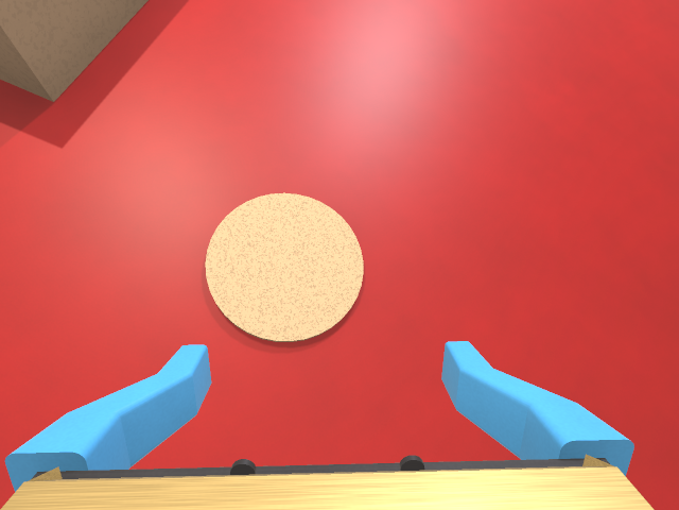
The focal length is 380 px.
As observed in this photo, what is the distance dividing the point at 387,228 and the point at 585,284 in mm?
132

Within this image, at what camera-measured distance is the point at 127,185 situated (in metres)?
0.21

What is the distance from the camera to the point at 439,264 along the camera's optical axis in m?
0.23

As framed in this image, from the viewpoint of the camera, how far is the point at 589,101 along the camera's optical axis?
1.008 feet

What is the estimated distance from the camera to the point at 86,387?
175 millimetres

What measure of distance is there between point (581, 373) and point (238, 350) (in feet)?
0.64

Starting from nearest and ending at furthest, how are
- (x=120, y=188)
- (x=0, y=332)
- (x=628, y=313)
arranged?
(x=0, y=332)
(x=120, y=188)
(x=628, y=313)

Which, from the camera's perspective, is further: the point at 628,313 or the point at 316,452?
the point at 628,313

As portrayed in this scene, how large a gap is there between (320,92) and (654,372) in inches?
10.74

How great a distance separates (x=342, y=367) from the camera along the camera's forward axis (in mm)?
198

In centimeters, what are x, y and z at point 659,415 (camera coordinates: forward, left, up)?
(22.1, -18.5, -9.3)

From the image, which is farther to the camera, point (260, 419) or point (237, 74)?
point (237, 74)

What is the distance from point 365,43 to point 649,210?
24.1cm

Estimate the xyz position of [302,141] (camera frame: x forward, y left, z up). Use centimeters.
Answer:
(24.4, 2.3, 7.2)

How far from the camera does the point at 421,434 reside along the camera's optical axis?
0.635 feet

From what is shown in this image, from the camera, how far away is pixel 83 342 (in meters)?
0.18

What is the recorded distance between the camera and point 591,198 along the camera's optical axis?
271 mm

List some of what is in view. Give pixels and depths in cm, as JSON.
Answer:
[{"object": "coaster", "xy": [284, 267], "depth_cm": 20.8}]
